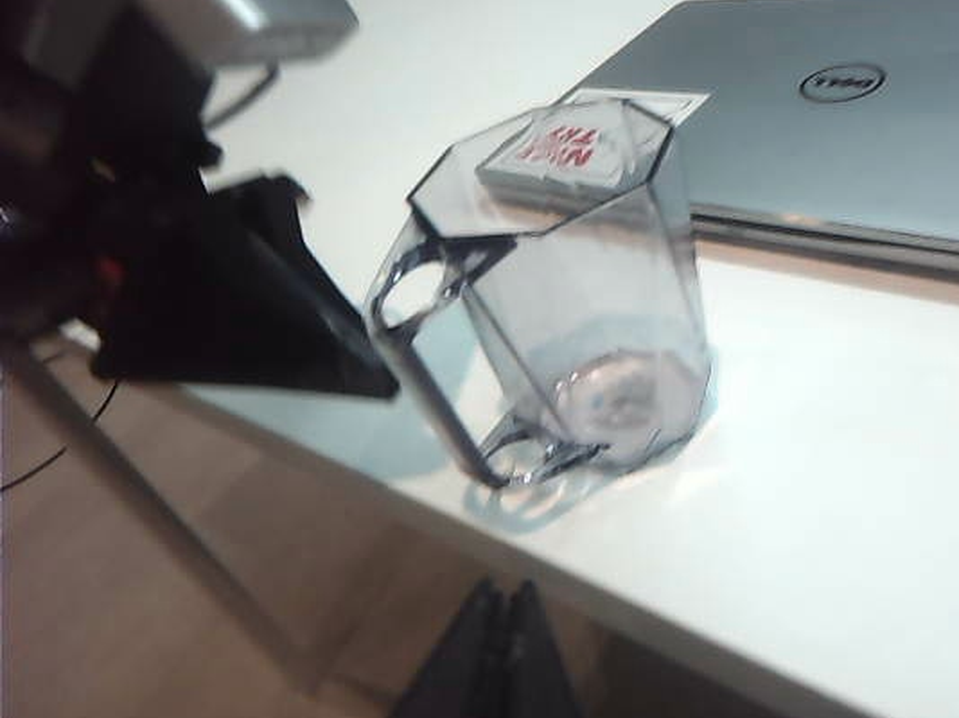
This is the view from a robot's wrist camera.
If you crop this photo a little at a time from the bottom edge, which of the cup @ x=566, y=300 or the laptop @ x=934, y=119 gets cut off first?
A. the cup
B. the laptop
A
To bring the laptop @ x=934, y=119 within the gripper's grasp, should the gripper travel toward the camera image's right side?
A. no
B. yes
B
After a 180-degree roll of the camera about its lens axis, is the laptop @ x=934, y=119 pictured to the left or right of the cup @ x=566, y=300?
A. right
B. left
B
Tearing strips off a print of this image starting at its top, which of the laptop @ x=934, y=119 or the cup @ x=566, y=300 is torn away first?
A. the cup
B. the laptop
B
